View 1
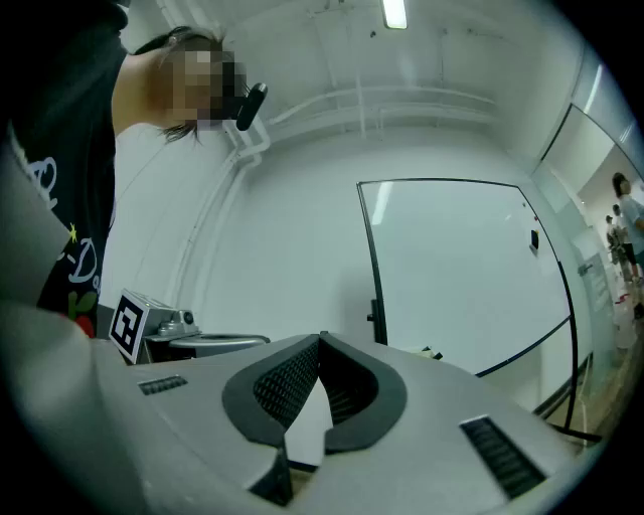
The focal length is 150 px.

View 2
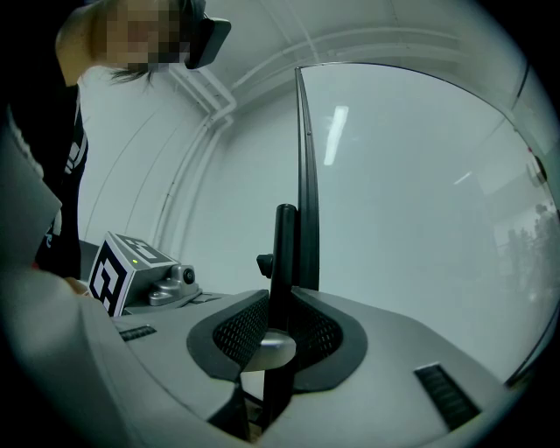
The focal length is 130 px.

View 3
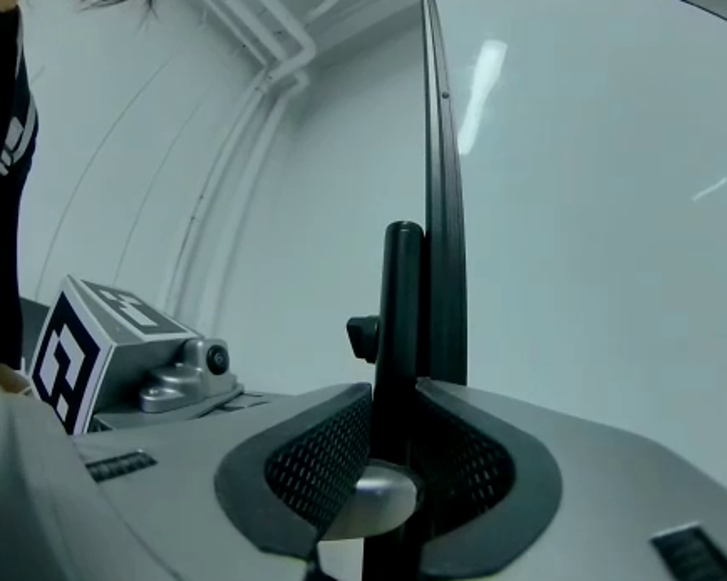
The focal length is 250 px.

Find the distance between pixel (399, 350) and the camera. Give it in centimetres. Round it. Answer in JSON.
{"value_cm": 11}
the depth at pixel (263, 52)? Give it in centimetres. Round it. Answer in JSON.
{"value_cm": 116}
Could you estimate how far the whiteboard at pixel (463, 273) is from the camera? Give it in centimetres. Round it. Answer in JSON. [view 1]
{"value_cm": 43}
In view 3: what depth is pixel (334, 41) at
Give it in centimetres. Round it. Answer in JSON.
{"value_cm": 133}
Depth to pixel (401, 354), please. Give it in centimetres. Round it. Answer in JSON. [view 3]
{"value_cm": 11}
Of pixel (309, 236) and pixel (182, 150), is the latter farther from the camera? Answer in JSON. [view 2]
{"value": true}
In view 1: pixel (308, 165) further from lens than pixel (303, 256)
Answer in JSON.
{"value": true}
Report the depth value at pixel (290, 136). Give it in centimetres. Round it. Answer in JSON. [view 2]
{"value_cm": 103}
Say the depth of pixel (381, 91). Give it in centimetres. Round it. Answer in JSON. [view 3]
{"value_cm": 119}
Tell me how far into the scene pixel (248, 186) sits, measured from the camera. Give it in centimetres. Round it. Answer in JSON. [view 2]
{"value_cm": 107}
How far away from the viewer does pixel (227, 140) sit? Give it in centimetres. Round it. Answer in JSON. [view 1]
{"value_cm": 116}
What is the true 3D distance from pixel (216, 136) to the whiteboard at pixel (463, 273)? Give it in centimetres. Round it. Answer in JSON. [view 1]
{"value_cm": 201}
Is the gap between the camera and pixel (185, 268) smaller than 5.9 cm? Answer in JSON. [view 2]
{"value": false}
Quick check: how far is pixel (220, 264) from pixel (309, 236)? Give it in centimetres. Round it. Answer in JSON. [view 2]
{"value_cm": 102}
